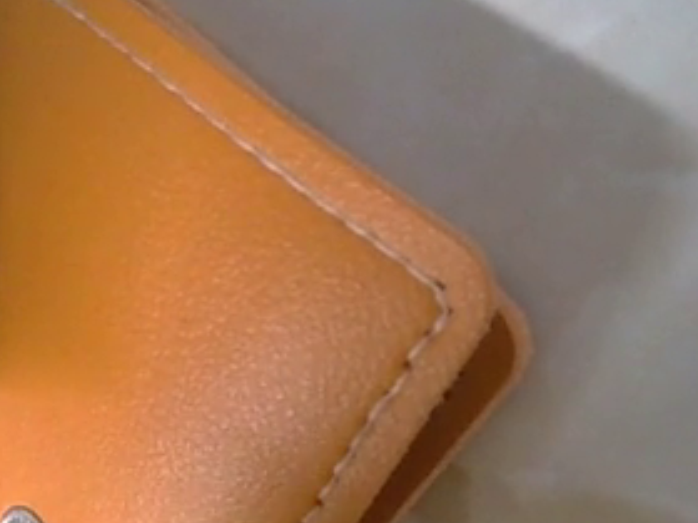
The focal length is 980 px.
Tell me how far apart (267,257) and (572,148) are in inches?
1.03

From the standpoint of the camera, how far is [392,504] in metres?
0.087

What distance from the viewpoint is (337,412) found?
0.079 m

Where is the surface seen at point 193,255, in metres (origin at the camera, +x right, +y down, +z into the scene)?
(-0.014, 0.000, 0.085)

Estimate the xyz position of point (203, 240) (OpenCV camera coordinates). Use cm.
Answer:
(-1.3, -0.2, 8.4)

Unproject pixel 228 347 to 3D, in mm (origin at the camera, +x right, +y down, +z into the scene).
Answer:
(-10, 7, 84)

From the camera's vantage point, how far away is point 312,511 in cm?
8.1

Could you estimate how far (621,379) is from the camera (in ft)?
0.271

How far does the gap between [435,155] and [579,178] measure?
1.3 centimetres

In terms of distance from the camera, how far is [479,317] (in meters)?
0.074

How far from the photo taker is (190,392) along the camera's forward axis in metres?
0.086

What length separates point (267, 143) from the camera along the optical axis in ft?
0.264

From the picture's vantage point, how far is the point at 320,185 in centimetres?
7.9

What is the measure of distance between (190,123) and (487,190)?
2.6 centimetres

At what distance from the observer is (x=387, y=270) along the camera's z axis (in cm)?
7.6

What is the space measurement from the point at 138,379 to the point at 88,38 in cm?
3.1
